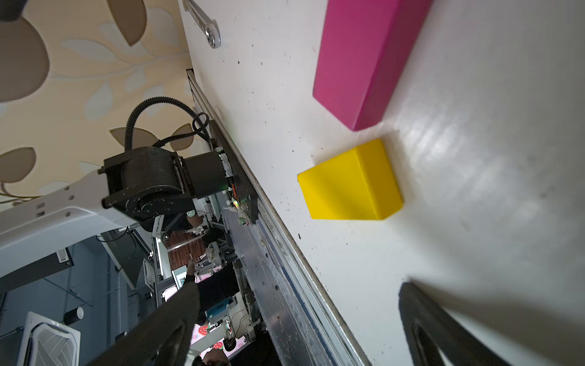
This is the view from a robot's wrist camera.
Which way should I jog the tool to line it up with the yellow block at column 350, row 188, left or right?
right
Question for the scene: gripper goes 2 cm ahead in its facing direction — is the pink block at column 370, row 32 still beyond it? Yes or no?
no
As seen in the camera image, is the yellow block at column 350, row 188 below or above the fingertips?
above
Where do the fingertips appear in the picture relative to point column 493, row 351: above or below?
above
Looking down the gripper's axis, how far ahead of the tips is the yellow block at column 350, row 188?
0.011 m
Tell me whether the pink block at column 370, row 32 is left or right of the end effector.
right
